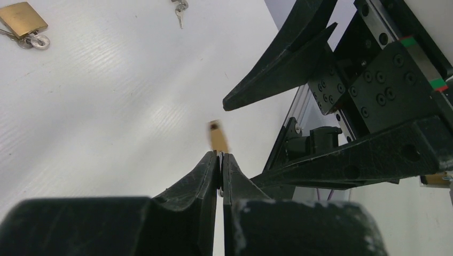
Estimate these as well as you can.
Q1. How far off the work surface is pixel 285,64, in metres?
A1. 0.227

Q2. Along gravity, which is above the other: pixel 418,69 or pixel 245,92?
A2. pixel 418,69

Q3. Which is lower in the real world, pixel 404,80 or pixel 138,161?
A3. pixel 138,161

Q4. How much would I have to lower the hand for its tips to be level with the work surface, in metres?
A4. 0.193

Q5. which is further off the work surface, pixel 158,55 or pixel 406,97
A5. pixel 406,97

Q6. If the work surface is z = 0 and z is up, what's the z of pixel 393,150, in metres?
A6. 0.283

